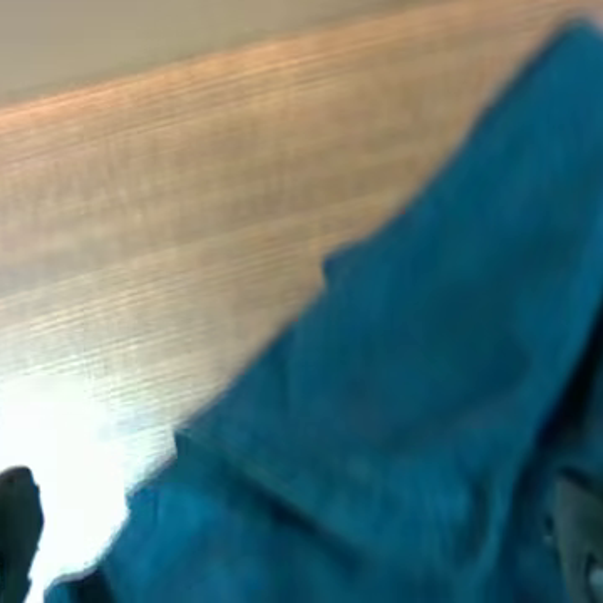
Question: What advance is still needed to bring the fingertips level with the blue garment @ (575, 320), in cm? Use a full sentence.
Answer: The approach-axis offset between the TCP and the blue garment @ (575, 320) is 10.8 cm.

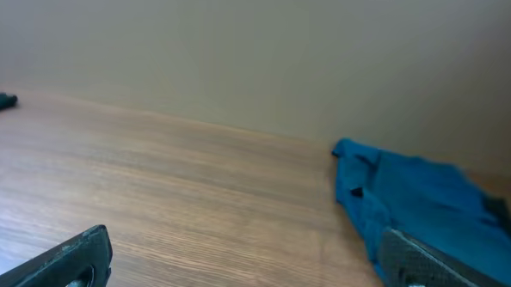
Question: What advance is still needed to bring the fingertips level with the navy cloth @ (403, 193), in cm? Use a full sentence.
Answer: The approach-axis offset between the TCP and the navy cloth @ (403, 193) is 28.2 cm.

